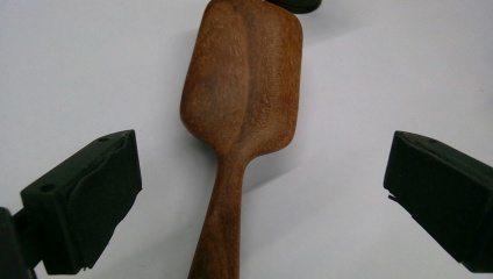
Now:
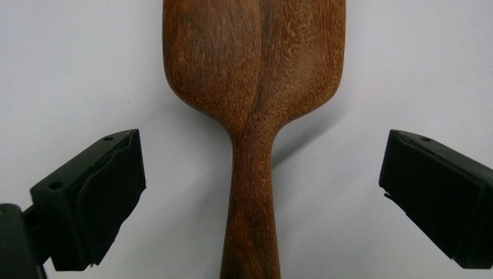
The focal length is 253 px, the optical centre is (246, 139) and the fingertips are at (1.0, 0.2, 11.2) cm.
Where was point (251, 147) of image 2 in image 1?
[231, 166]
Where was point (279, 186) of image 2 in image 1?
[245, 210]
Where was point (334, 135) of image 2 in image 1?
[288, 178]
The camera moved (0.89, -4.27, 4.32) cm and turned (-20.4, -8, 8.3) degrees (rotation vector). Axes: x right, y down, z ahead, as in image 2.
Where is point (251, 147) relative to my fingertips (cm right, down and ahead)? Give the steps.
Same point in image 1: (231, 166)
Lens distortion: small
Without the rotation = (231, 166) rotated by (20.4, 8, -8.3) degrees = (264, 74)
Shift in y = 74 - 147 = -73 px
Pixels from centre = 74 - 139 = -65 px
Depth = (focal length * move down - pixels from centre * move ahead) / shift = (253 * (-4.27) - (-65) * 4.32) / (-73) = (-1080.31 - (-280.8)) / (-73) = -799.51 / (-73) = 11.0 cm
Right of the camera = (x - centre x) * depth / focal length = (251 - 246) * 11.0 / 253 = 0.2 cm
Down from the camera = (y - centre y) * depth / focal length = (147 - 139) * 11.0 / 253 = 0.3 cm
Offset = (right, down, depth) - fingertips = (0.2, 0.3, 11.0) - (1.0, 0.2, 11.2) = (-0.8, 0.1, -0.2) cm
Between the fingers? yes
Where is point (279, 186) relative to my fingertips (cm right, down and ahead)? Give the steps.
Same point in image 1: (245, 210)
Lens distortion: small
Without the rotation = (245, 210) rotated by (20.4, 8, -8.3) degrees = (284, 115)
Shift in y = 115 - 186 = -71 px
Pixels from centre = 115 - 139 = -24 px
Depth = (focal length * move down - pixels from centre * move ahead) / shift = (253 * (-4.27) - (-24) * 4.32) / (-71) = (-1080.31 - (-103.68)) / (-71) = -976.63 / (-71) = 13.8 cm
Right of the camera = (x - centre x) * depth / focal length = (279 - 246) * 13.8 / 253 = 1.8 cm
Down from the camera = (y - centre y) * depth / focal length = (186 - 139) * 13.8 / 253 = 2.6 cm
Offset = (right, down, depth) - fingertips = (1.8, 2.6, 13.8) - (1.0, 0.2, 11.2) = (0.8, 2.4, 2.6) cm
Between the fingers? no
